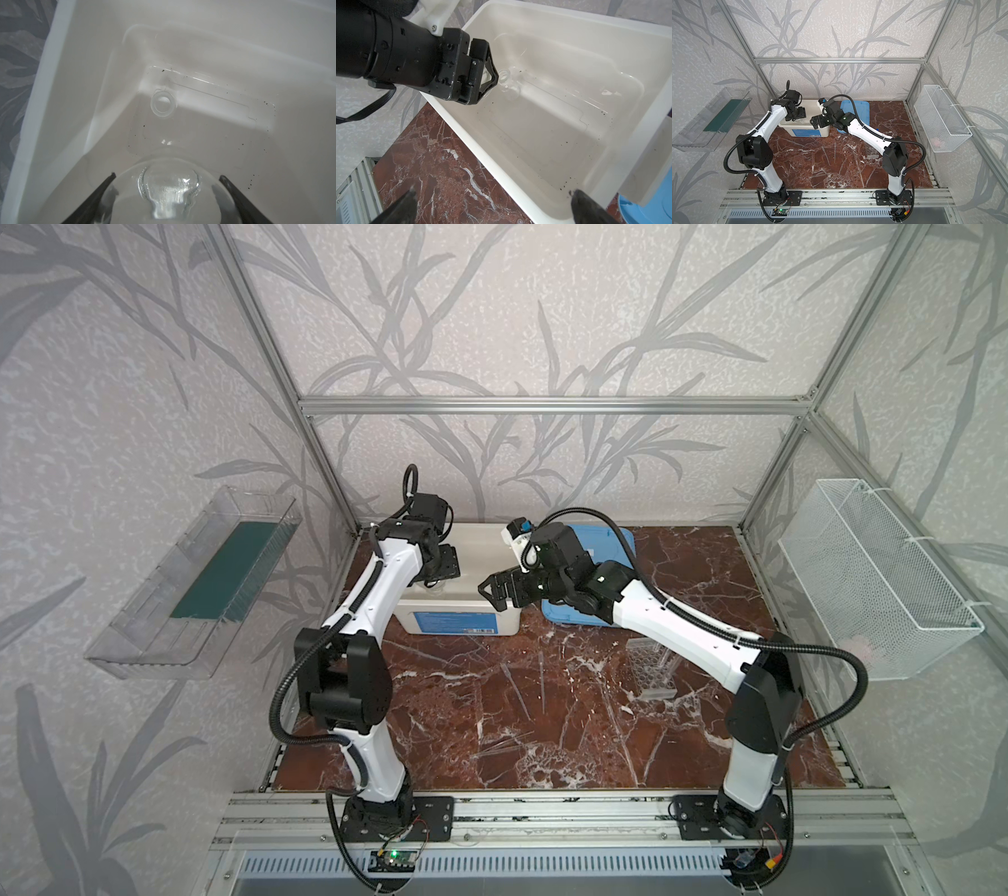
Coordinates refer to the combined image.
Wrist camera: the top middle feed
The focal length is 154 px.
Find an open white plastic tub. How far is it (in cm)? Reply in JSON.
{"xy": [551, 30], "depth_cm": 26.6}
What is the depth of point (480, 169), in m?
0.36
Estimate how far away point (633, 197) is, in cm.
14.0
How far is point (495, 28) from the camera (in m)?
0.35
